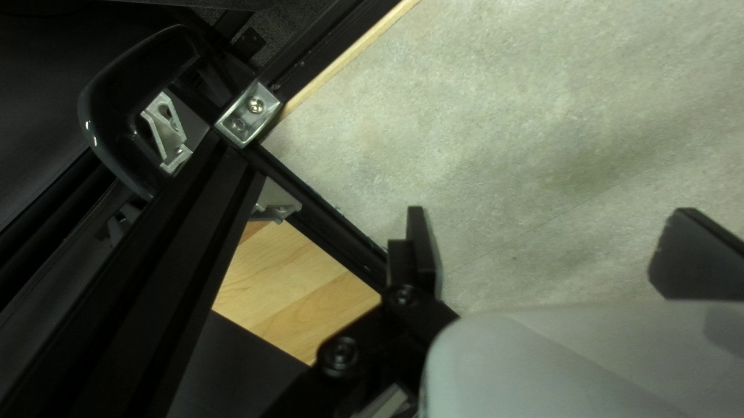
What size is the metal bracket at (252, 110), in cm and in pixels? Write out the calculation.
Physical size ≈ 3.5 cm
Edges: (228, 138), (270, 91)
Size in pixels = √((270 − 228)² + (138 − 91)²) = 63 px
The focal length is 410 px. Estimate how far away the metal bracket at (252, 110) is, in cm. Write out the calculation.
Distance = focal length × physical size ÷ size in pixels = 410 × 3.5 ÷ 63 = 22.8 cm
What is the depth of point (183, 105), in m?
0.212
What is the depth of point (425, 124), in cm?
24.0
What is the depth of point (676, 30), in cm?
20.7
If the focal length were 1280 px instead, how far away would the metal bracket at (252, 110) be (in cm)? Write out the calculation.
Distance = focal length × physical size ÷ size in pixels = 1280 × 3.5 ÷ 63 = 71.1 cm
